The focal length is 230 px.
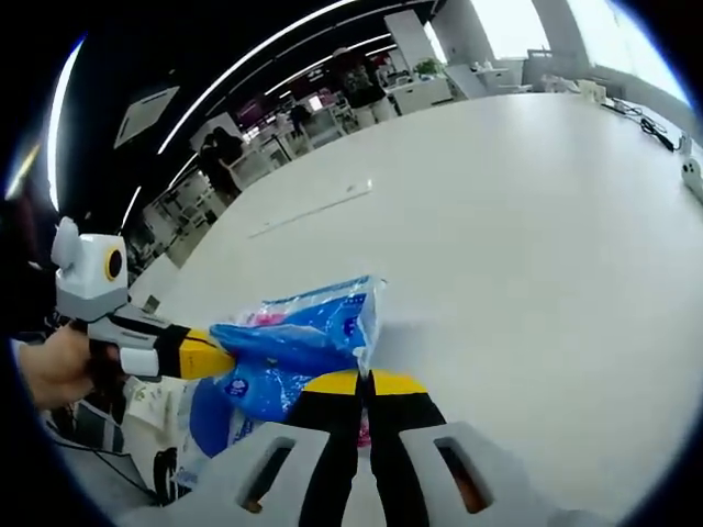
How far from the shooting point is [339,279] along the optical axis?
0.808 feet

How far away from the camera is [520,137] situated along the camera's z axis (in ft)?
1.009

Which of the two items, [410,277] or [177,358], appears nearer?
[177,358]

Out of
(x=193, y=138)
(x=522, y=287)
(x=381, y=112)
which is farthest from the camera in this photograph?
(x=193, y=138)

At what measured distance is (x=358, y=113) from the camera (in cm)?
221.9

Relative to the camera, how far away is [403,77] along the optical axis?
3608 mm

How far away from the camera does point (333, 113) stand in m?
2.315

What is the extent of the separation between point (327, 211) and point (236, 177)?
2899 millimetres

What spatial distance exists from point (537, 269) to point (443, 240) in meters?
0.098

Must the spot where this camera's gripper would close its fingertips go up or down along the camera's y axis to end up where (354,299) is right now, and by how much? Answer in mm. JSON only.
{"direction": "up", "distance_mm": 34}

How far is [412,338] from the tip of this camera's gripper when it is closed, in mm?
46

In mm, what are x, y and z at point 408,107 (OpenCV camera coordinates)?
(562, -1985, 2327)

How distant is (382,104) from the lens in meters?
2.113

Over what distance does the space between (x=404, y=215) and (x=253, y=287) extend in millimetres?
236

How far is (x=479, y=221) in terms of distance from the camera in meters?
0.217

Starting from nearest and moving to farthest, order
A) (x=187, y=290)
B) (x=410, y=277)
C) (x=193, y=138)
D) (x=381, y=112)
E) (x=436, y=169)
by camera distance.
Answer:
(x=410, y=277)
(x=436, y=169)
(x=187, y=290)
(x=381, y=112)
(x=193, y=138)

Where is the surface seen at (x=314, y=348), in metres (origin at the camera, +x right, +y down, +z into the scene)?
(-0.029, 0.050, 0.135)

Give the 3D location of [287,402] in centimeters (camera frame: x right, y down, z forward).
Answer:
(-4.9, 8.8, 12.7)

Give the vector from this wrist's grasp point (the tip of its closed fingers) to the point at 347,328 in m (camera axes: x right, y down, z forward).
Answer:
(-0.020, -0.019, 0.008)

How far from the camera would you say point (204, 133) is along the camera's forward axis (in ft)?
12.637

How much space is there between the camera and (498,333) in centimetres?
13.7

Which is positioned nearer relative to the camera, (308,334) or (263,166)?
(308,334)

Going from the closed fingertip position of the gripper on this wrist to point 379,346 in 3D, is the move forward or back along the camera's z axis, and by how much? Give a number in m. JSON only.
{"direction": "forward", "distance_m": 0.045}

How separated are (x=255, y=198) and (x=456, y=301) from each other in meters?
0.777

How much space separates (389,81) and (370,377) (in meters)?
5.138

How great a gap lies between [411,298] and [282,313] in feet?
0.354
